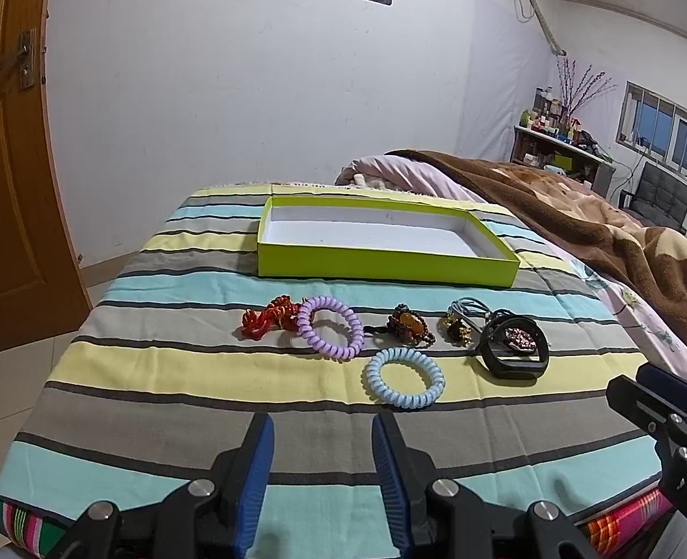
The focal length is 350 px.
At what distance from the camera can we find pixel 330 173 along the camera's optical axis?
1.616 meters

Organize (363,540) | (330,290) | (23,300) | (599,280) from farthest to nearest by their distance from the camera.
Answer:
1. (23,300)
2. (599,280)
3. (330,290)
4. (363,540)

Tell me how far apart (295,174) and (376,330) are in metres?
1.374

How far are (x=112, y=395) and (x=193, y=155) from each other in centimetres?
126.2

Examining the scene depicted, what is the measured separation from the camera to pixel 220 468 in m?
0.080

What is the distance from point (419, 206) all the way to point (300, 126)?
3.745 feet

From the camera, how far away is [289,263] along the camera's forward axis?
0.323 metres

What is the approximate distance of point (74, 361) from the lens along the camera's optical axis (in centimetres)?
20.4

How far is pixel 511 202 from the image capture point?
2.604 feet

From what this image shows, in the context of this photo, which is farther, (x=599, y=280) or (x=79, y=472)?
(x=599, y=280)

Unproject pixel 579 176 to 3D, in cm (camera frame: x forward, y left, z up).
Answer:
(208.2, -177.4, 84.6)

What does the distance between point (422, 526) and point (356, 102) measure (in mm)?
1690

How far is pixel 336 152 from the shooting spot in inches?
62.16

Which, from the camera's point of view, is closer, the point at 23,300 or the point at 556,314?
the point at 556,314

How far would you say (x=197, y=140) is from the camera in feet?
3.937

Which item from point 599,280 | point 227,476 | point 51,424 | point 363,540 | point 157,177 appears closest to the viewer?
point 227,476

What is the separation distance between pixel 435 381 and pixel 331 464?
0.312 feet

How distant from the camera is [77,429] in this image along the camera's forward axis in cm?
15.7

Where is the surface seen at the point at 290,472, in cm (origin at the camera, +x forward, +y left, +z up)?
(16.2, 2.8, -10.2)

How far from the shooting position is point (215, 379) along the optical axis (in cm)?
21.3

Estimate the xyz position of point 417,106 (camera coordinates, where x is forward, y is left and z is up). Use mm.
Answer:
(1683, -403, 947)

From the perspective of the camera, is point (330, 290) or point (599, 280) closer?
point (330, 290)

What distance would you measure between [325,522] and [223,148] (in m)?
1.398
